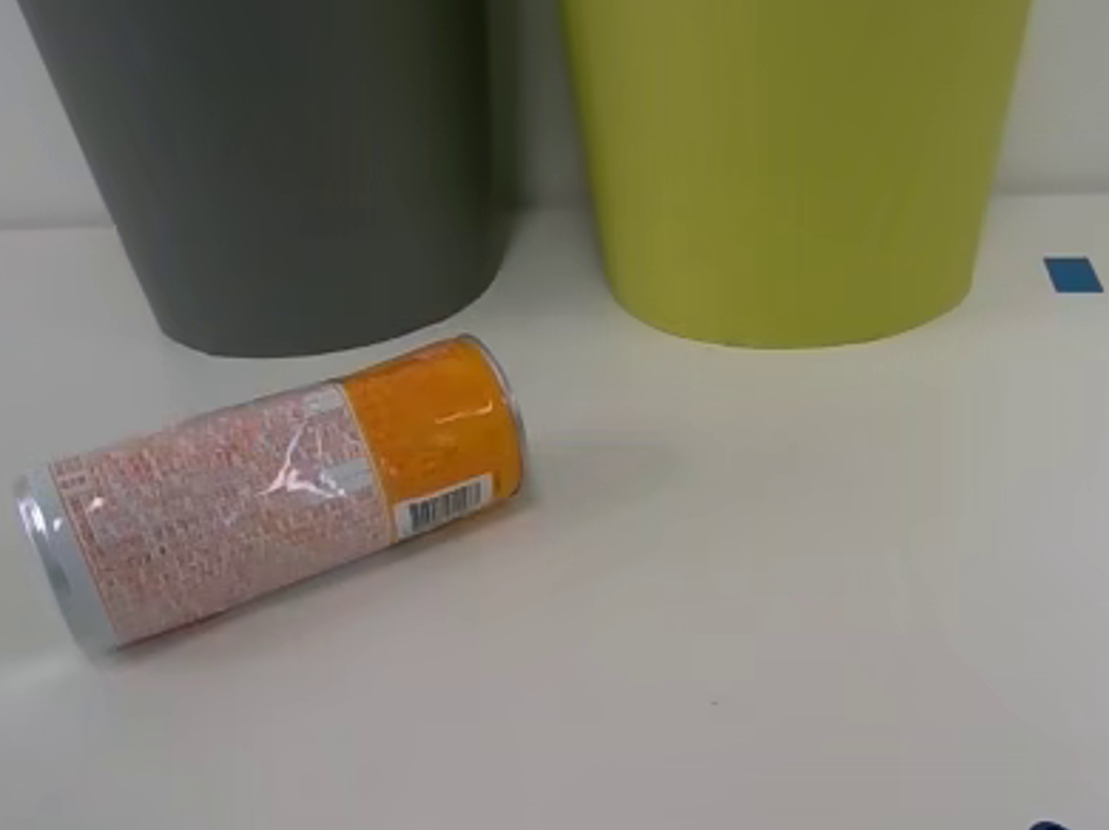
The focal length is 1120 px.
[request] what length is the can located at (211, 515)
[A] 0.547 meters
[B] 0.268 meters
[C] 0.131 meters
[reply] C
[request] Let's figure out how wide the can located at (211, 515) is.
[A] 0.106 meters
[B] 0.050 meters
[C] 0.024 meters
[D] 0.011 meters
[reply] B
